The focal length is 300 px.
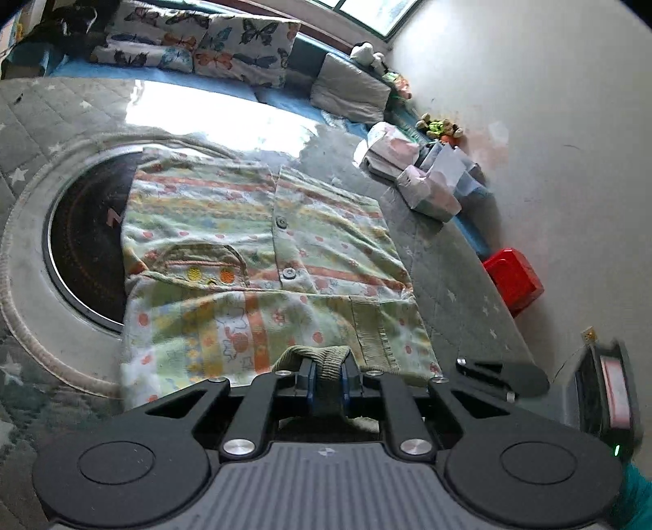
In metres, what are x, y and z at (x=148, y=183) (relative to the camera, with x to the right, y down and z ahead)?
(-0.181, -0.104, 0.254)

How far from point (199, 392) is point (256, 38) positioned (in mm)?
1932

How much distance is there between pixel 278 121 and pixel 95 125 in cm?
32.3

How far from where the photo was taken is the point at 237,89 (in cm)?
128.8

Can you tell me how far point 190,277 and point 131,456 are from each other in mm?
196

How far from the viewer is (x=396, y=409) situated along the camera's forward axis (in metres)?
0.078

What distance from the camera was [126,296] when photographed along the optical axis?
0.189 m

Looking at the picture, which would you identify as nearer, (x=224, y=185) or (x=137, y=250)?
(x=137, y=250)

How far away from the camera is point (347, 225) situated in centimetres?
38.0

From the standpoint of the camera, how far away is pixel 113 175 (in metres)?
0.236

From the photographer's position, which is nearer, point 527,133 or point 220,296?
point 220,296

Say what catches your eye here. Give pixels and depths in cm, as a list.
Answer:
- red box (513,281): 132.7 cm

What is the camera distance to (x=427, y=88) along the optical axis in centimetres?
203.0

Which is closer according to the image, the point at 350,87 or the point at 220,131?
the point at 220,131

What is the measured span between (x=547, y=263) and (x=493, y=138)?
0.914 metres

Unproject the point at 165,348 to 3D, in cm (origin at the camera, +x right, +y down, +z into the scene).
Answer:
(-10.8, 4.1, 17.7)

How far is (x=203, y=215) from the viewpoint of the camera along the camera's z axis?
27.3 centimetres

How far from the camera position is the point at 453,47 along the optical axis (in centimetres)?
176.0
